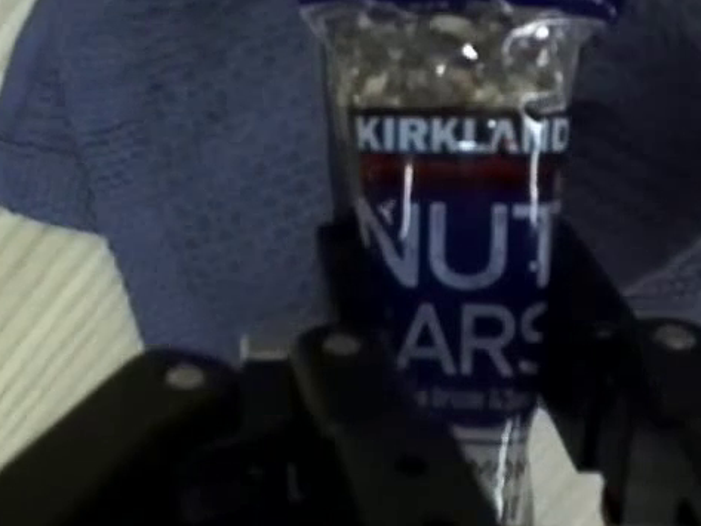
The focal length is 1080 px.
Check if the surface at (349, 177) is closer to camera than the surface at (77, 94).
Answer: yep
what's the real distance the surface at (64, 507) to the surface at (77, 363)
[millimetres]
Answer: 175
The surface at (474, 15) — depth? [millimetres]
Answer: 140
What's the spatial distance between the surface at (77, 94) and the surface at (70, 375)? [millimetres]
Answer: 74
So is the surface at (64, 507) further from the camera than 70 millimeters, would you say?
Answer: yep
please estimate depth for the surface at (70, 375)
[millimetres]
Answer: 269
